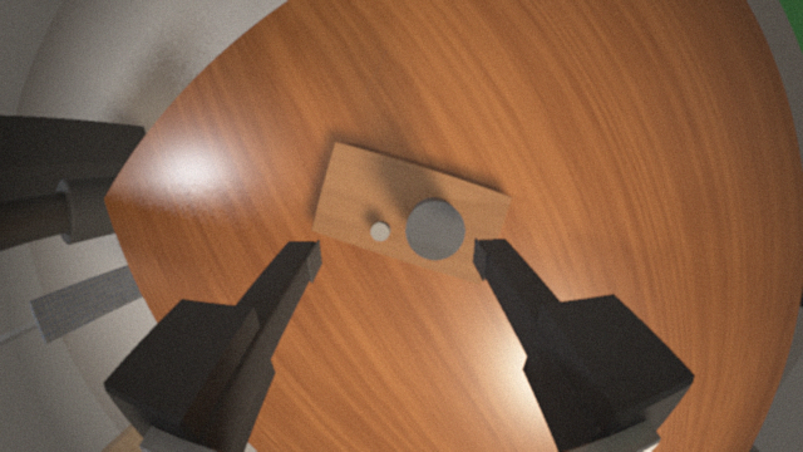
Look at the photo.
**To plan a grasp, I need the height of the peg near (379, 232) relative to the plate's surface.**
around 0.8 centimetres

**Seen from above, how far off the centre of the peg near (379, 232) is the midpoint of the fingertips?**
around 1.5 centimetres

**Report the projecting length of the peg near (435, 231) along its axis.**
around 3.3 centimetres

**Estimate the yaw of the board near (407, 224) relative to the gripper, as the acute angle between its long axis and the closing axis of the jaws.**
around 18 deg

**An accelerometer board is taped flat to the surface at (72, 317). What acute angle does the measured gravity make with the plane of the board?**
around 0 deg

